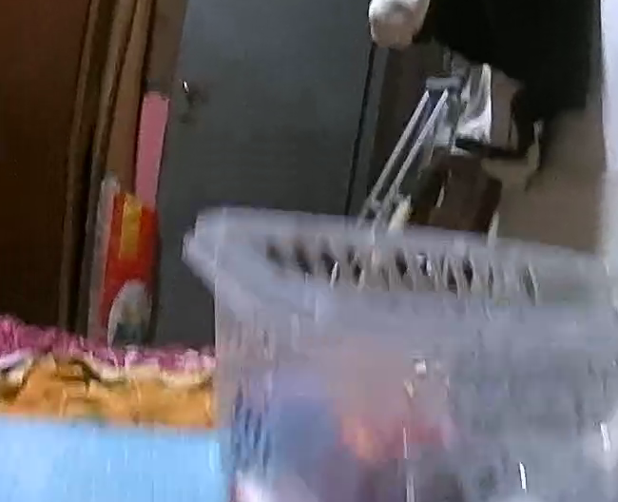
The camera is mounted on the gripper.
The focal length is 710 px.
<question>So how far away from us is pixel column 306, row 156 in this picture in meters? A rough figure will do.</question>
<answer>2.8 m</answer>
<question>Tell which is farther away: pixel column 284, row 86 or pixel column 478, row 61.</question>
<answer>Pixel column 284, row 86</answer>
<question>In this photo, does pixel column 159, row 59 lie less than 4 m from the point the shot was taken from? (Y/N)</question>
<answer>Y</answer>
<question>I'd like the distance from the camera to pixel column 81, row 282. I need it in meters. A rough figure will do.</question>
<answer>2.4 m</answer>
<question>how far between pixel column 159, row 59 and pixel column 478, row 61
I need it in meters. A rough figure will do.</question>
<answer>1.6 m</answer>
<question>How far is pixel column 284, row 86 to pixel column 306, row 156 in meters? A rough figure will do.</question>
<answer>0.3 m</answer>
